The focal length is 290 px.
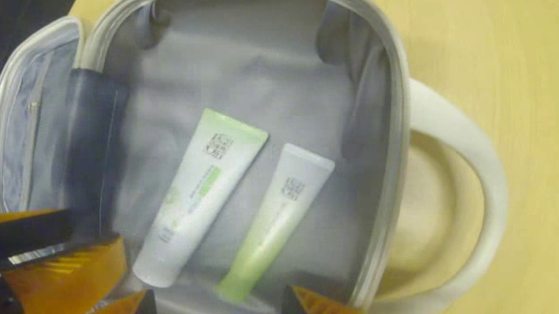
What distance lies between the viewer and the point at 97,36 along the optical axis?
17.7 centimetres

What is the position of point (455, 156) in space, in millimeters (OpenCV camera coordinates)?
(123, -3, 165)

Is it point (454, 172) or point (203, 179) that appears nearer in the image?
point (454, 172)

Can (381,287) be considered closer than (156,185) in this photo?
Yes

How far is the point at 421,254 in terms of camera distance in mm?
166

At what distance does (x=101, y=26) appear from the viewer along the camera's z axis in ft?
0.571

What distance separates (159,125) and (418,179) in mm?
203

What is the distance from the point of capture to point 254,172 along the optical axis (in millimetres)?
199

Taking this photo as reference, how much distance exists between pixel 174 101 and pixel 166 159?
5.6 centimetres

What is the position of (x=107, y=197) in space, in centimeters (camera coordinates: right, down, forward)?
(-15.1, 4.0, 21.2)

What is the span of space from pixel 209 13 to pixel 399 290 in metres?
0.271

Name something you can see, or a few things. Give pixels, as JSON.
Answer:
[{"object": "slimmer green tube", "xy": [275, 223]}, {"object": "larger white-and-green tube", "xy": [197, 195]}, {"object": "table", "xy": [516, 25]}]

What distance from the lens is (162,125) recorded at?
21.6cm

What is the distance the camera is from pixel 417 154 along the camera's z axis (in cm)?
17.3

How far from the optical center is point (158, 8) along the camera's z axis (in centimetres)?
18.5

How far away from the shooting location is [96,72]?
0.185 m

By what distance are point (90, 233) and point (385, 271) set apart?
0.240 m

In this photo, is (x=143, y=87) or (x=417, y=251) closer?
(x=417, y=251)
